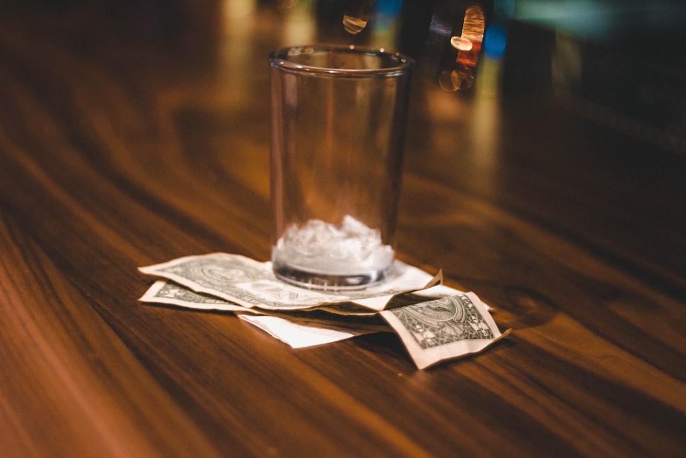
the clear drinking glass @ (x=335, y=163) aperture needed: 61mm.
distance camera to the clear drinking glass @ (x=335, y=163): 528mm.
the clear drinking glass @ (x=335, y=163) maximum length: 115mm.
